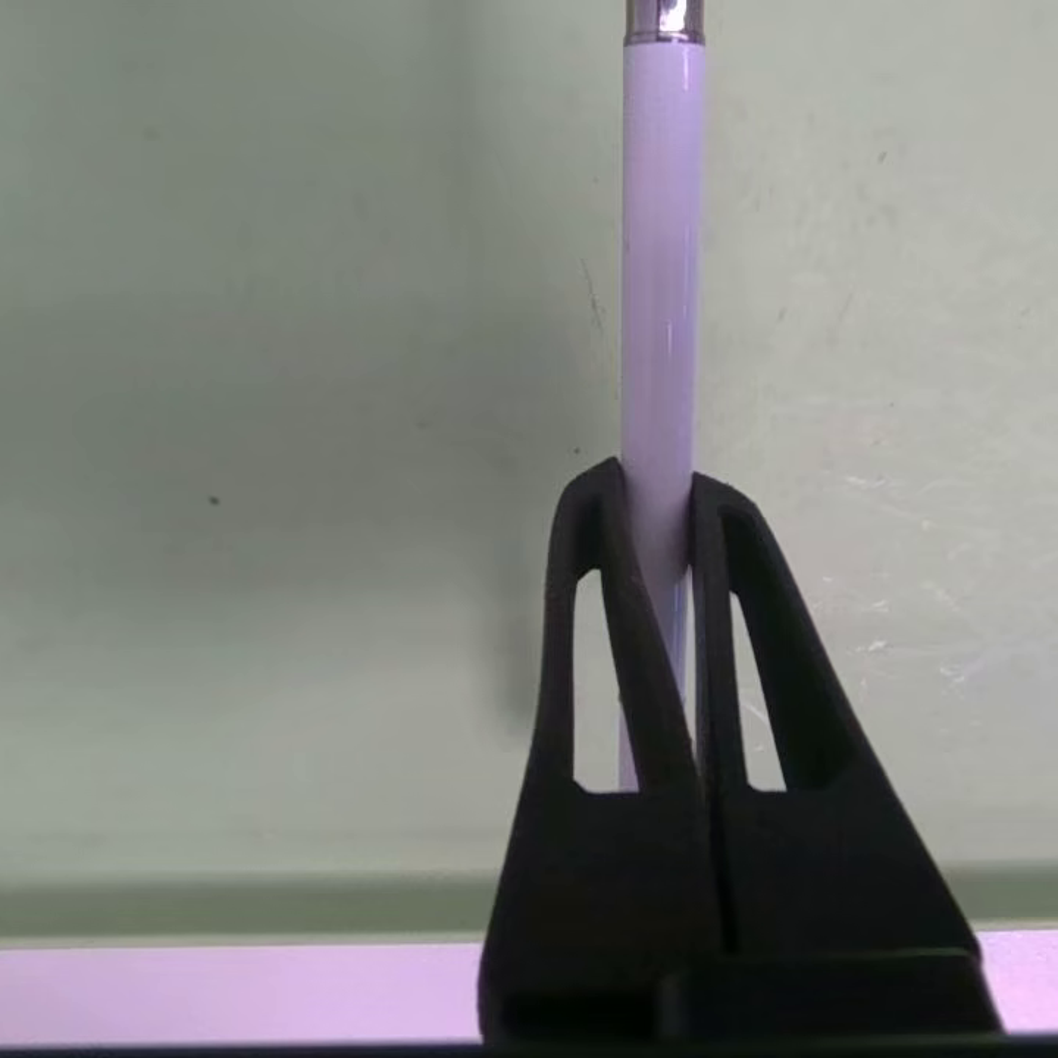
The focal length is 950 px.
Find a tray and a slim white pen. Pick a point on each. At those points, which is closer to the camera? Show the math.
Tray: pixel (134, 284), depth ≈ 16.8 cm
Slim white pen: pixel (663, 130), depth ≈ 12.0 cm
Depths: 12.0 < 16.8
Closer: slim white pen
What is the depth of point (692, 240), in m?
0.127
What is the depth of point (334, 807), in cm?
19.2
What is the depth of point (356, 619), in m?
0.183
